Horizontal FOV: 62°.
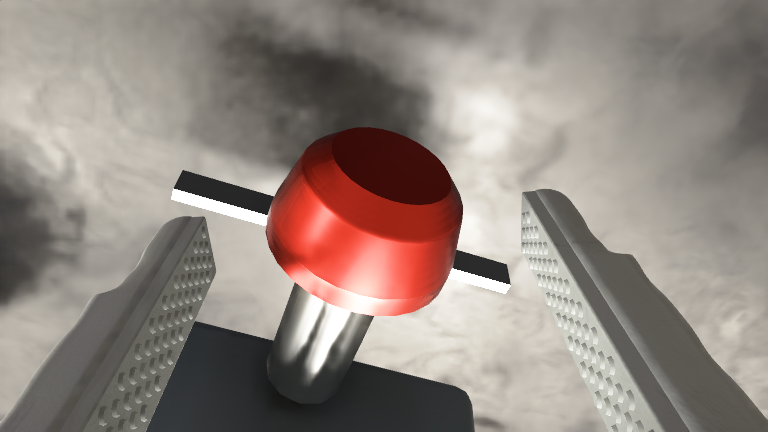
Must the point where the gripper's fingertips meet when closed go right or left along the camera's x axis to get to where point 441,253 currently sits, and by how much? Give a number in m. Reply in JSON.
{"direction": "right", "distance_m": 0.019}

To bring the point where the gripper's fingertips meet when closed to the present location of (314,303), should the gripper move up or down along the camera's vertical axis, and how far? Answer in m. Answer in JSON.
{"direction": "down", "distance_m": 0.020}

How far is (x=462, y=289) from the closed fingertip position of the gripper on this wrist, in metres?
0.18

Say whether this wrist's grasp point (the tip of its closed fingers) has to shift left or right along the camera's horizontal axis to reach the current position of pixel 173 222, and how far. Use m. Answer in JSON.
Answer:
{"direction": "left", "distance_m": 0.048}

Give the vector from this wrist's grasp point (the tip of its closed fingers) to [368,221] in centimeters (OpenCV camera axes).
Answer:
(0.1, -0.3, -2.1)

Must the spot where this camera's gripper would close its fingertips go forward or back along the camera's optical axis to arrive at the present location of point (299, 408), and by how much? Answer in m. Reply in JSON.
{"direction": "forward", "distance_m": 0.046}

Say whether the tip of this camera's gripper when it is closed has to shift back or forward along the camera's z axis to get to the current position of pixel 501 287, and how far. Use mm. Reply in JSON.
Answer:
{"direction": "forward", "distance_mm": 38}

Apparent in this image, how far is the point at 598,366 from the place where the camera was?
109mm

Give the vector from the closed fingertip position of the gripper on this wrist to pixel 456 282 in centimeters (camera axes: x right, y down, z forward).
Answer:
(4.3, 3.0, 16.6)

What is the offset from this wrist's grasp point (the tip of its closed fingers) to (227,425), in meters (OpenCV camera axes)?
(-0.044, 0.061, 0.033)

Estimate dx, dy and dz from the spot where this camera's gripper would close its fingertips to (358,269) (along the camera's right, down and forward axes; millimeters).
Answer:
(-1, 8, -17)

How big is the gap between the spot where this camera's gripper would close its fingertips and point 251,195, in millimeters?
47

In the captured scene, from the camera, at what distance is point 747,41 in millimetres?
252

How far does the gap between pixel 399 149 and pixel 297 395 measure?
0.09m

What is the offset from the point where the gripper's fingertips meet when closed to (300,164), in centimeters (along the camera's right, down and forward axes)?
(-1.6, -1.7, -0.9)

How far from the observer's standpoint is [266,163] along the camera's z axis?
0.29 m

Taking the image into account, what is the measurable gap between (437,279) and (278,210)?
0.144 ft

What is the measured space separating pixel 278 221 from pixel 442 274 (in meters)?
0.04

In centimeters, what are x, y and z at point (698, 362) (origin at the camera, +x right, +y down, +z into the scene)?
(4.8, 2.2, 9.7)

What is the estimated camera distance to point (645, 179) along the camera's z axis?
0.29 m
